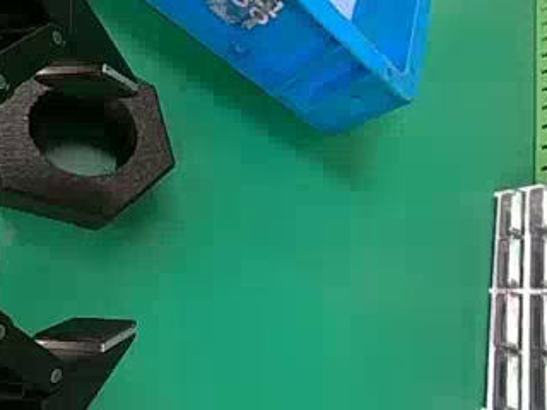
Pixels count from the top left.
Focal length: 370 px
measured depth of the spot at pixel <368, 229> = 15.4 in
the spot at pixel <185, 43>-the spot at pixel <154, 149> closer to camera = The spot at pixel <154, 149>
farther item, the spot at pixel <199, 43> vs the spot at pixel <320, 164> = The spot at pixel <320, 164>
camera depth of the spot at pixel <91, 202> = 8.2 in
